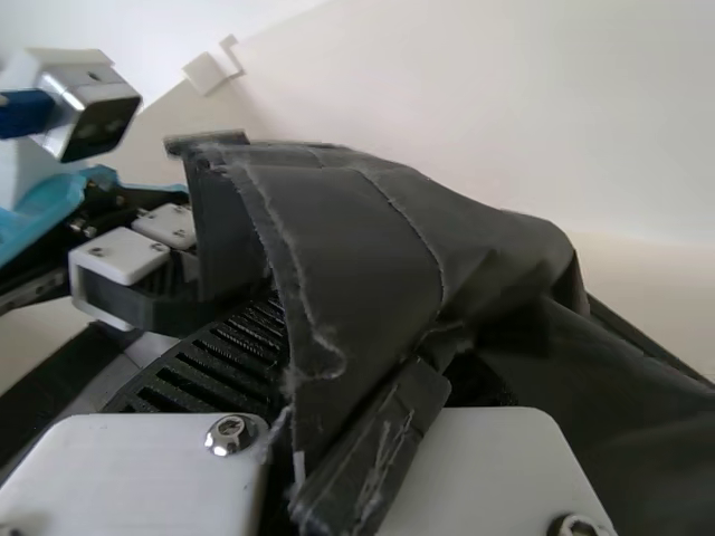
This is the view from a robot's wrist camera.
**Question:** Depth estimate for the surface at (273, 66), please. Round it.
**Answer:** 30 inches

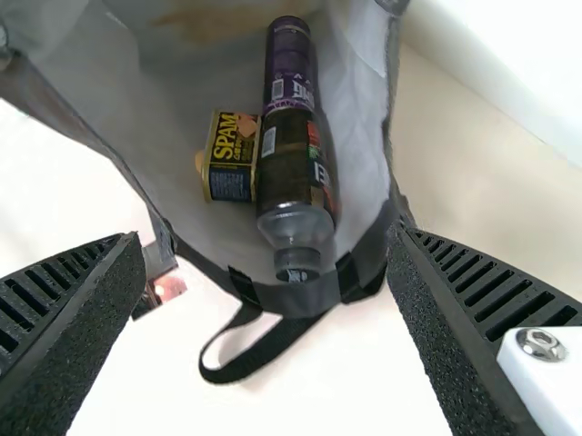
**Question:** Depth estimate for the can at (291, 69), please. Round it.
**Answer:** 15 inches

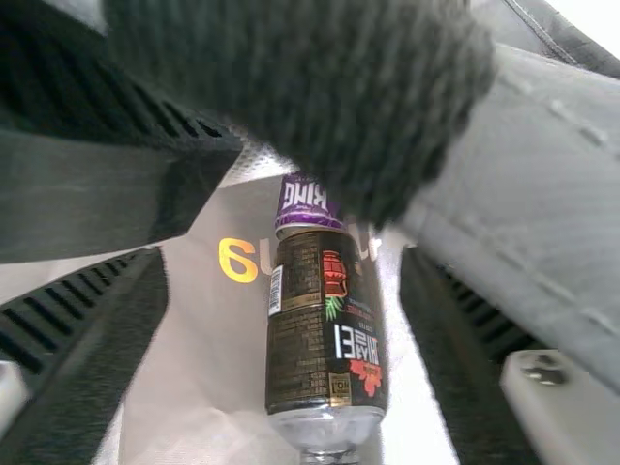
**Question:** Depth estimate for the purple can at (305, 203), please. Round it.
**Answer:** 11 inches

